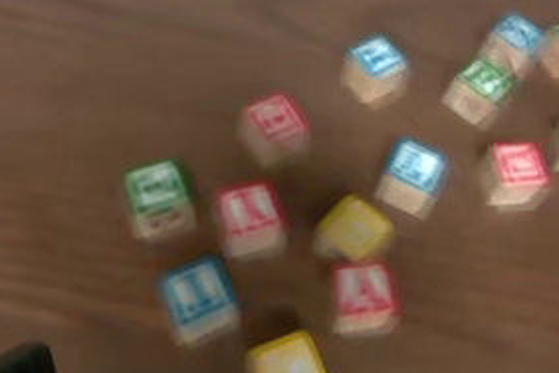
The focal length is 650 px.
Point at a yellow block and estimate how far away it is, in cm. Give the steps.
Pixel: (355, 231)
Opposite edges: (335, 208), (379, 253)
Span in pixels = √((379 − 335)² + (253 − 208)²) = 63 px
Real span ≈ 3.6 cm
Distance from the camera = focal length × real span ÷ span in pixels = 650 × 3.6 ÷ 63 = 37.1 cm
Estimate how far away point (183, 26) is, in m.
0.460
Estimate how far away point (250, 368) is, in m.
0.343
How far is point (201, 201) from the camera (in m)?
0.390
